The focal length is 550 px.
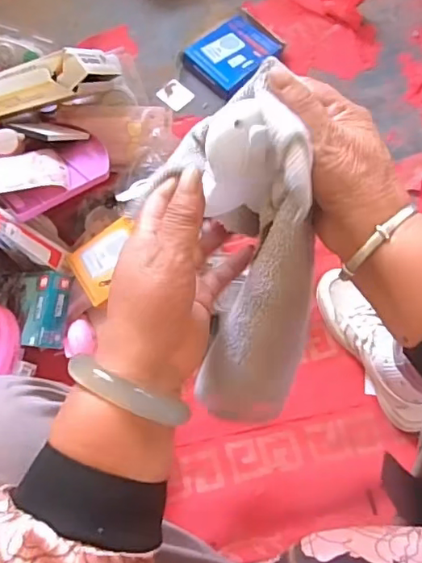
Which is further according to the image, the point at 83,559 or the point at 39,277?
the point at 39,277

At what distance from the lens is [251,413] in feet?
1.293

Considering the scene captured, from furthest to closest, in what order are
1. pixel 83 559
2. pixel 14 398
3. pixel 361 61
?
pixel 361 61
pixel 14 398
pixel 83 559

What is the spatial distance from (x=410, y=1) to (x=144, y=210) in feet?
2.994

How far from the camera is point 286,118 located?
30.3 cm

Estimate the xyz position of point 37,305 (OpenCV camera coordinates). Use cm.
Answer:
(-23.7, 3.1, 76.1)

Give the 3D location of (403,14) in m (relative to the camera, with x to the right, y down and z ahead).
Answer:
(0.367, -0.511, 0.990)

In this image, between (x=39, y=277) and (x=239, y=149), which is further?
(x=39, y=277)

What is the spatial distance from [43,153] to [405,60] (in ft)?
2.168

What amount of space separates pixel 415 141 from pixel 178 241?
0.737 meters

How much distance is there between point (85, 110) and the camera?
2.963ft

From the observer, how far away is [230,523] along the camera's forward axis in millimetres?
753

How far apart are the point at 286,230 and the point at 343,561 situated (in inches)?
6.97

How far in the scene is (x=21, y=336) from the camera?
2.503 ft

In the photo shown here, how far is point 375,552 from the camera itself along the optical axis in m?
0.292

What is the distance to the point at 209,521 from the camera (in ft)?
2.491

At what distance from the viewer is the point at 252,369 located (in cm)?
37.3

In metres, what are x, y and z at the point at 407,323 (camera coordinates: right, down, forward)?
(0.113, 0.024, 0.314)

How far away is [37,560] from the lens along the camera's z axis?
277mm

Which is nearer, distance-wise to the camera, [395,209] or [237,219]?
[395,209]

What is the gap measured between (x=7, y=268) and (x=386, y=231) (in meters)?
0.722

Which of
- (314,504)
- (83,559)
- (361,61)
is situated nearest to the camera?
(83,559)

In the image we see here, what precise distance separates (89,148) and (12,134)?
110 mm
